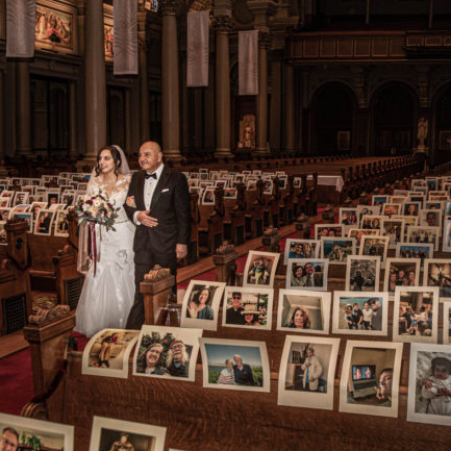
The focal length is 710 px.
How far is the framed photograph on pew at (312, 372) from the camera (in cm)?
297.5
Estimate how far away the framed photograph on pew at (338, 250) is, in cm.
617.2
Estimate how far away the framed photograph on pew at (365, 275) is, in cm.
513.7
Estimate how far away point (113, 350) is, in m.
3.381
